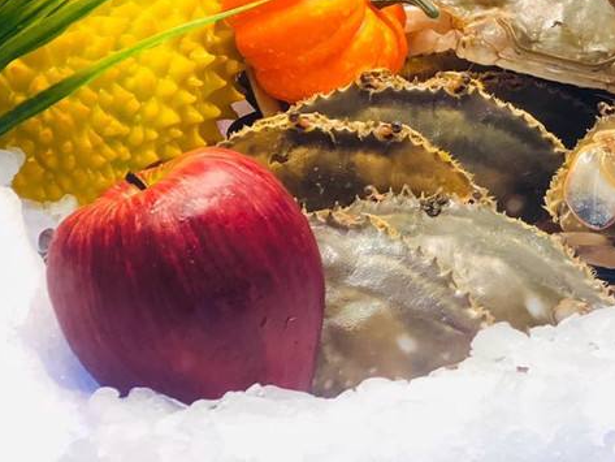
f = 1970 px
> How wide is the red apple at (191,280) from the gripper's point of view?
7.6 cm
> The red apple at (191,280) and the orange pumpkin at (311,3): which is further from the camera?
the orange pumpkin
